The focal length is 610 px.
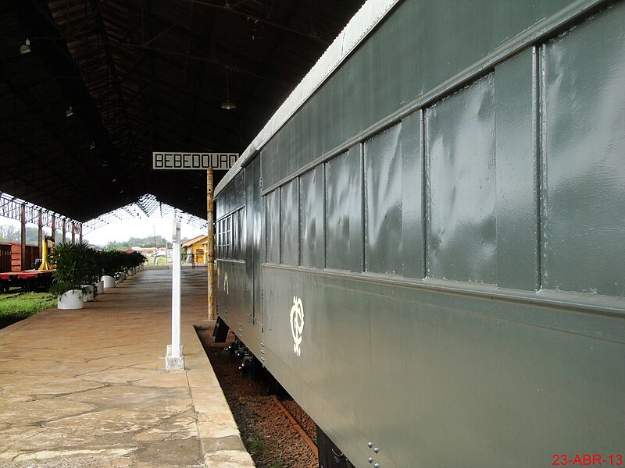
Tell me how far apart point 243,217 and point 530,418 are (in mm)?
5474

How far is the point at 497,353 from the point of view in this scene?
169 centimetres

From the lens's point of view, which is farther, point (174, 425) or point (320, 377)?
point (174, 425)

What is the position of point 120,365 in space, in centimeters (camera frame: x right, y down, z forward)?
(-246, 169, 788)

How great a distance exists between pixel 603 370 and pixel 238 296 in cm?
621

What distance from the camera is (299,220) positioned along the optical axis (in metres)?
4.04

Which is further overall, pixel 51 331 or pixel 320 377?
pixel 51 331

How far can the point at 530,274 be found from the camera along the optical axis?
155cm

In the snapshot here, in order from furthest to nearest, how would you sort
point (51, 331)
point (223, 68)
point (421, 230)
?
point (223, 68)
point (51, 331)
point (421, 230)

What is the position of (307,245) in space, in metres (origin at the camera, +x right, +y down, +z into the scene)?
(-0.03, 0.07, 3.81)

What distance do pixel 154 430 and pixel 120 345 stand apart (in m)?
5.09

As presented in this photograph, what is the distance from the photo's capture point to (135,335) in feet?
35.7

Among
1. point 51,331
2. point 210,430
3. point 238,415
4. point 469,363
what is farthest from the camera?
point 51,331

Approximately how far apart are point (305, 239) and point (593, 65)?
8.63ft

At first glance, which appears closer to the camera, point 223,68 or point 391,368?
point 391,368

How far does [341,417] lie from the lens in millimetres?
3109

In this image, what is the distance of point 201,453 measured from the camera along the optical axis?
436 centimetres

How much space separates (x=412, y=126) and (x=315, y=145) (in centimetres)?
143

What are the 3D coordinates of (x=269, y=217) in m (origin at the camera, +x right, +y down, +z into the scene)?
(-0.37, -0.14, 5.22)

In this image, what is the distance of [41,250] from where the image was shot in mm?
42125

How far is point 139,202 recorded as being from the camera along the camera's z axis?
60969mm

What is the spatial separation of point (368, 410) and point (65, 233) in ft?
168

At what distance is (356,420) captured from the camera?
9.40 feet
